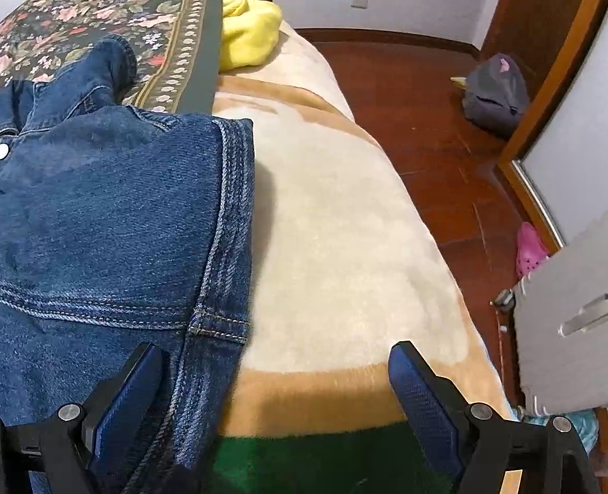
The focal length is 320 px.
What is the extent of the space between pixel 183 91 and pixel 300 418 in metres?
0.242

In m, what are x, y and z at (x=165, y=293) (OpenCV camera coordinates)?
(-0.054, 0.018, 0.116)

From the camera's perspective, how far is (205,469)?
10.2cm

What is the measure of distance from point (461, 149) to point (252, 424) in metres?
1.260

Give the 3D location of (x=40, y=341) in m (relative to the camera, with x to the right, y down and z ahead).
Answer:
(-0.109, 0.039, 0.096)

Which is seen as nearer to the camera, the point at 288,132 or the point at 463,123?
the point at 288,132

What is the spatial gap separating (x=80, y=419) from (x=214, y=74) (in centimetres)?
28.5

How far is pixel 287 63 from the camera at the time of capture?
15.10 inches

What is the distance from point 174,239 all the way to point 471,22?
225.3cm

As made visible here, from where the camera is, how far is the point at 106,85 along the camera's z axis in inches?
7.32

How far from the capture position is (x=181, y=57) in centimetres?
27.6

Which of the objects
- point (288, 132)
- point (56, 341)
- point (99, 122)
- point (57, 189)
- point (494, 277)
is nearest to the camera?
point (56, 341)

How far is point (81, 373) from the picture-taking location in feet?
0.313

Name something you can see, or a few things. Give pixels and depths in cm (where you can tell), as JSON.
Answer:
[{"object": "sleeve cuff", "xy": [115, 61], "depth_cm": 20.1}, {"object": "jacket", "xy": [63, 244], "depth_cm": 11.5}, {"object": "floral blanket", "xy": [63, 14]}, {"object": "grey bag", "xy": [496, 93], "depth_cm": 105.0}, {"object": "yellow cloth", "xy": [251, 30], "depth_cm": 33.6}]

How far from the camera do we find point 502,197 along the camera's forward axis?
1004mm

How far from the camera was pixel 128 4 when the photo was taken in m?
0.357

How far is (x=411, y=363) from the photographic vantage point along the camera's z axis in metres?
0.101
